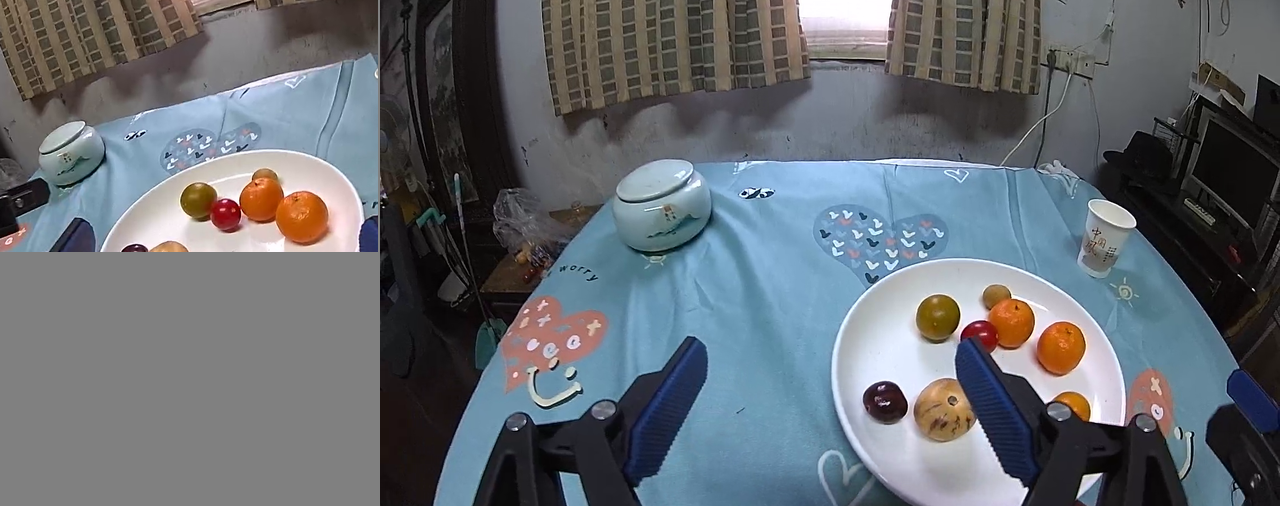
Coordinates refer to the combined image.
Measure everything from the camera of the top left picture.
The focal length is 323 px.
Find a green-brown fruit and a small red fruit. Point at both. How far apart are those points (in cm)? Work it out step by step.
Green-brown fruit: at (198, 200), depth ~ 33.3 cm
Small red fruit: at (225, 214), depth ~ 30.8 cm
Offset across the image ~ 2.9 cm
Depth offset = 33.3 - 30.8 = 2.5 cm
Straight-line distance = sqrt(offset across the image**2 + depth offset**2) = sqrt(2.9**2 + 2.5**2) = 3.8 cm
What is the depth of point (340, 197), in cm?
28.1
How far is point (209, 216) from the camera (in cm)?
34.3
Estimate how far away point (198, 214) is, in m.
0.33
